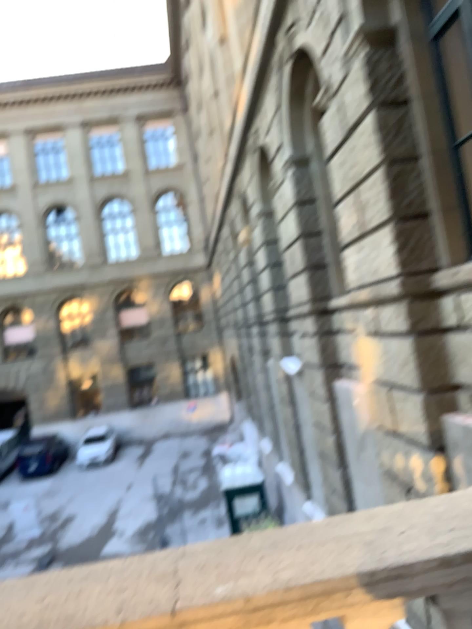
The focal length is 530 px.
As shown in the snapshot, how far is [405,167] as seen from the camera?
475 centimetres

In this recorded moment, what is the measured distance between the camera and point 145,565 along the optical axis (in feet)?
4.36

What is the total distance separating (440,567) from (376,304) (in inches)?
153

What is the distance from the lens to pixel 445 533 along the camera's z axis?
120 centimetres

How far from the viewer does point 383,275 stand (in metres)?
4.81

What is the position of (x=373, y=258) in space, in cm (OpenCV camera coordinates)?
(130, -46, 496)

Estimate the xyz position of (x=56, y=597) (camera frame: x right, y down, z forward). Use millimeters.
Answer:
(-398, 646, 1184)

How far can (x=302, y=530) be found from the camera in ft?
4.30

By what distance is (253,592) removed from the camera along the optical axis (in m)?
1.08

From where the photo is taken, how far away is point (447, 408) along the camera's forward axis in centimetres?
456

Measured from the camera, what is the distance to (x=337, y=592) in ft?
3.75

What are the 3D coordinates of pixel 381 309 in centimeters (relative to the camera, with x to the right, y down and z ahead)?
(135, 2, 489)

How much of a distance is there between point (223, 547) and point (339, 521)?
1.00 ft

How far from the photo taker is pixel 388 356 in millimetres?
4898
